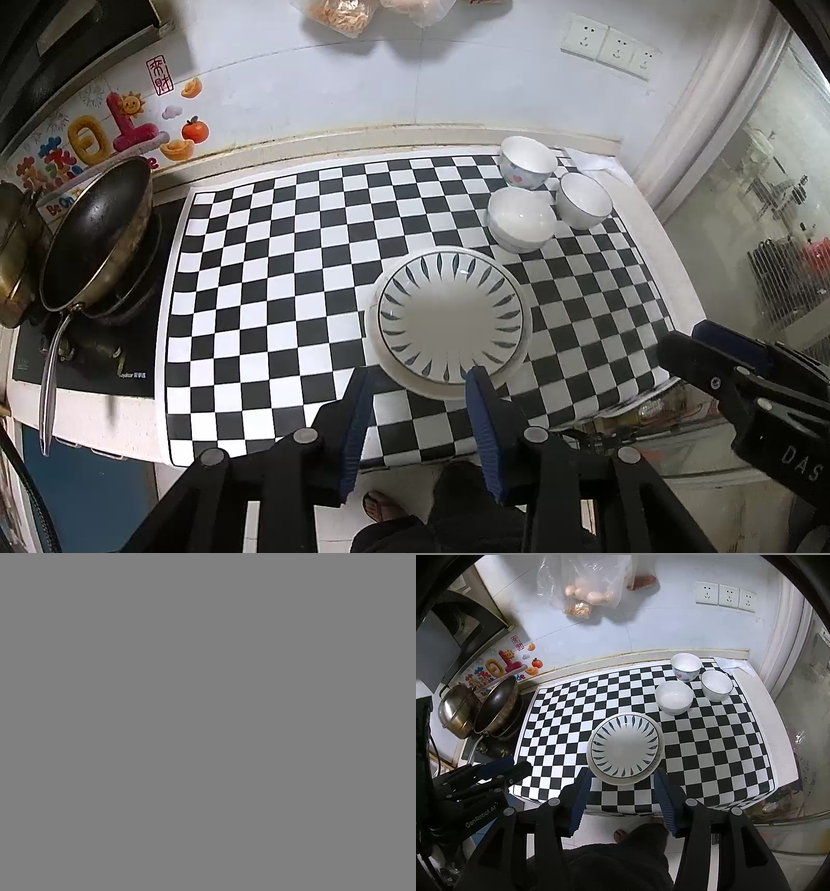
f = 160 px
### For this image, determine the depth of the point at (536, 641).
0.508 m.

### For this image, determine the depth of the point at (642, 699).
0.503 m.

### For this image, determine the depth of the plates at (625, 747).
0.413 m.

